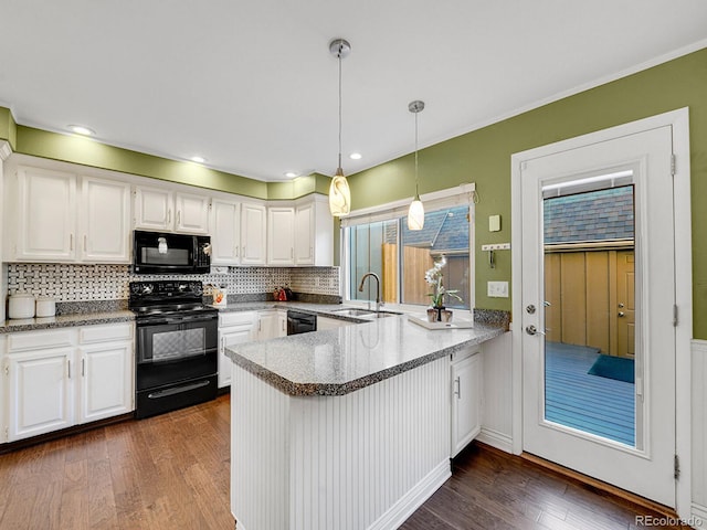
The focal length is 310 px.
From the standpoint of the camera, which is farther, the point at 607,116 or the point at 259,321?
the point at 259,321

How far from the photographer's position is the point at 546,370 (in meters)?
2.16

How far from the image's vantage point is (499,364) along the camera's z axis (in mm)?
2352

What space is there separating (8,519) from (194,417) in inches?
50.0

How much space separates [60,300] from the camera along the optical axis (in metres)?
2.93

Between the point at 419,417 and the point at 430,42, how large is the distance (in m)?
2.07

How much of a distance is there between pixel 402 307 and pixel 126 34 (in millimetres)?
2942

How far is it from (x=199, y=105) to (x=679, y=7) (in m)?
2.83

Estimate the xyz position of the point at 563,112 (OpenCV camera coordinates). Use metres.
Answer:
(1.46, -1.06, 2.12)

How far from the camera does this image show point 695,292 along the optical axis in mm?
1636

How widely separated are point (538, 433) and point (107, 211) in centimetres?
416

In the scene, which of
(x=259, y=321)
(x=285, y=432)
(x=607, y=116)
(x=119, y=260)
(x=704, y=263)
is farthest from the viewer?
(x=259, y=321)

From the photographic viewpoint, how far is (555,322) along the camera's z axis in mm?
2129

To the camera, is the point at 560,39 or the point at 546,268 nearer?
the point at 560,39

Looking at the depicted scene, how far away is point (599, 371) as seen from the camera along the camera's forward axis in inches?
78.1

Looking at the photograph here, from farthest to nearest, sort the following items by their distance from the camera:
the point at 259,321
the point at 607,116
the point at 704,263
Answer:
the point at 259,321, the point at 607,116, the point at 704,263

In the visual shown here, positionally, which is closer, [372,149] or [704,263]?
[704,263]

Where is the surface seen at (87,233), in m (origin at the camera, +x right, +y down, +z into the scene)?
(-2.49, -0.29, 2.86)

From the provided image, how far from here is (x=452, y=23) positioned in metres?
1.53

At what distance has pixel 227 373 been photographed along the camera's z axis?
3430mm

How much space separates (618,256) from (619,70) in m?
1.14

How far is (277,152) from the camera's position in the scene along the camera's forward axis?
3215 millimetres

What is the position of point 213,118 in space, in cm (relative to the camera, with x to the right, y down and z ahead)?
(-114, -120, 250)
